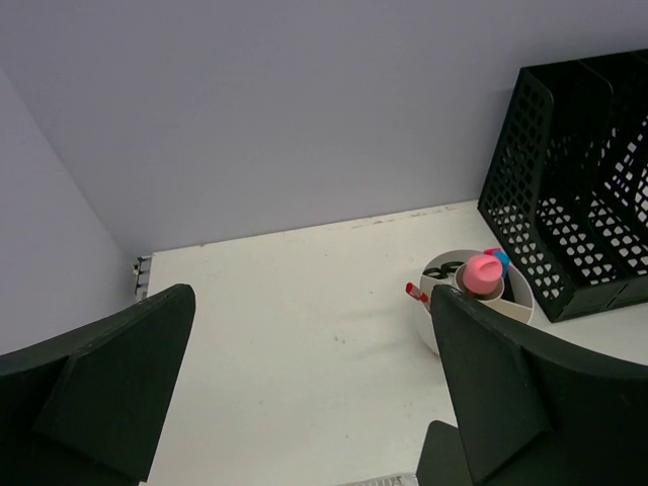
How far is the point at [249, 393] from where the picture was taken? [centimetres]
54.4 cm
Say the depth of the point at [326, 338]. [centimetres]
59.2 cm
How far from the camera would you say the point at [143, 23] is? [centimetres]
44.8 cm
